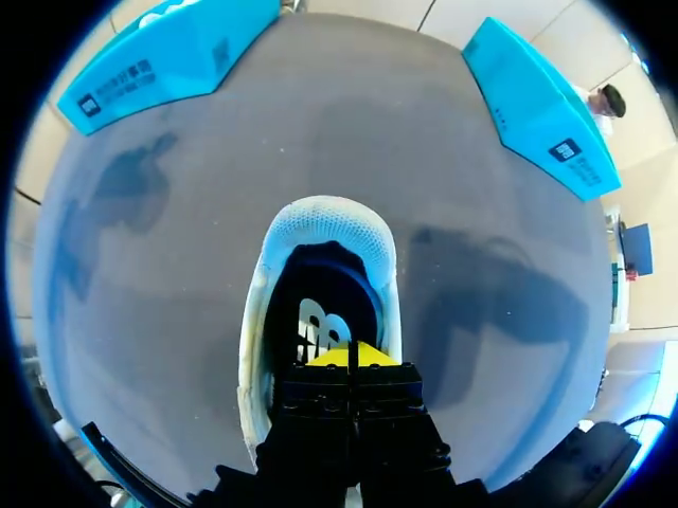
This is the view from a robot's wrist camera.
Query: Of pixel (387, 171) and the black insole at (318, 307), which sits deeper in the scene?
[A] the black insole at (318, 307)
[B] pixel (387, 171)
Result: [B]
Query: What's the depth of pixel (243, 207) in this frame?
[A] 0.171 m
[B] 0.343 m
[C] 0.086 m
[D] 0.687 m
Result: [A]
Query: How far away does pixel (458, 261) sit from the point where this was shot?
[A] 0.442 m
[B] 0.953 m
[C] 0.095 m
[D] 0.205 m
Result: [D]
